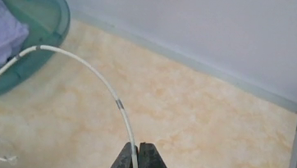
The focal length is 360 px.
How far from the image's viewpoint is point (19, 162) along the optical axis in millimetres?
580

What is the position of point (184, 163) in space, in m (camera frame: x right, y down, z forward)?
(0.064, 0.142, 0.629)

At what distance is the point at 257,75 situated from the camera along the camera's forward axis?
73.1 cm

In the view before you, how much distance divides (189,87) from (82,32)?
24.5cm

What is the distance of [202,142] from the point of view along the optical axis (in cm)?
65.6

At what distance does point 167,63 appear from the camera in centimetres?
72.7

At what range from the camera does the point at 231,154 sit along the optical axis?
0.65 meters

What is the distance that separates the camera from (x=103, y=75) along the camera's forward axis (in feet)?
2.25

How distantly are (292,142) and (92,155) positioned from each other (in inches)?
15.26

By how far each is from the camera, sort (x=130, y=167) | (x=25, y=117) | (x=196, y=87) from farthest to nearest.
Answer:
(x=196, y=87) > (x=25, y=117) > (x=130, y=167)

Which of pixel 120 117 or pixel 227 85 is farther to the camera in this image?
pixel 227 85

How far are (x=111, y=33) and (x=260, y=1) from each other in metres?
0.30

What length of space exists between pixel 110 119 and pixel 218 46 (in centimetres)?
25.6

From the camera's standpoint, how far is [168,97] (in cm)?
68.9

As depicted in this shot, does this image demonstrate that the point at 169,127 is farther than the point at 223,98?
No

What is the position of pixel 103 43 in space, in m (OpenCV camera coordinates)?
(-0.090, -0.080, 0.721)

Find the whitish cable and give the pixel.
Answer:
(48, 47)

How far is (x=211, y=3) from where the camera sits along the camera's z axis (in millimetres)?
624
